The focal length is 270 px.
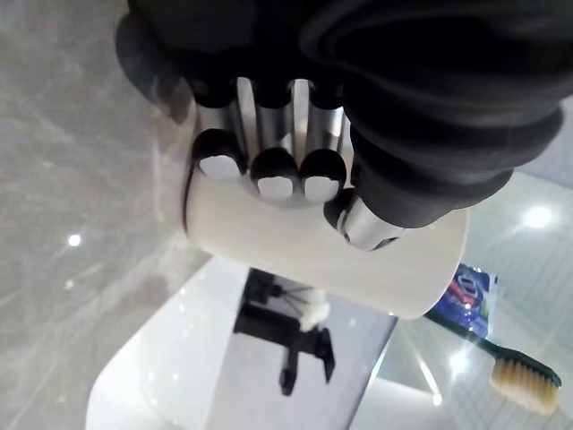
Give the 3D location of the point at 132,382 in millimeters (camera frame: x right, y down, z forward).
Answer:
(-238, 235, 399)

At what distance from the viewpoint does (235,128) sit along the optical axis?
111 millimetres

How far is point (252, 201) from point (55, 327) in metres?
0.087

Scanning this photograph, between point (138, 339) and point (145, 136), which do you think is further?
point (138, 339)

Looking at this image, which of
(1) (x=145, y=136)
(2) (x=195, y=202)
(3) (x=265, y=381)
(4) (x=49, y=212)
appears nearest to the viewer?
(4) (x=49, y=212)

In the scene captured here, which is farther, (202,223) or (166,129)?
(202,223)

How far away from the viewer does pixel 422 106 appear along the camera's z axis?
49 mm

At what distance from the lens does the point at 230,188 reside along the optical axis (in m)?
0.134

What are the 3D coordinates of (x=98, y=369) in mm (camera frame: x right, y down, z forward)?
(-68, 50, 93)

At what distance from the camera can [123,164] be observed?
74 millimetres

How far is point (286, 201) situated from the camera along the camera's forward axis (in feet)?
0.438

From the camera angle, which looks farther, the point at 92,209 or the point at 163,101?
the point at 163,101

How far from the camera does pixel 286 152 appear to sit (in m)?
0.110

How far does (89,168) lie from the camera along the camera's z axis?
0.063 metres

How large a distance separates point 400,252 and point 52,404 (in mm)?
143

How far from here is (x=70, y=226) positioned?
61 millimetres

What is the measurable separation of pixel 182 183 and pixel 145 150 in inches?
1.46

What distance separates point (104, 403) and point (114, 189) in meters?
0.412

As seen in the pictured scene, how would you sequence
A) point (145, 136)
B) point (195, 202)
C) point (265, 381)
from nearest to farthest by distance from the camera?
point (145, 136) < point (195, 202) < point (265, 381)

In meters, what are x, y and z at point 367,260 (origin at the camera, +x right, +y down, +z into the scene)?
(0.038, 0.019, 0.138)

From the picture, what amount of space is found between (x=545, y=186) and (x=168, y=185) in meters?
0.571

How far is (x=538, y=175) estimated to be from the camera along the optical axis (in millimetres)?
434

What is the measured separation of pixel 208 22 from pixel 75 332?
92 mm
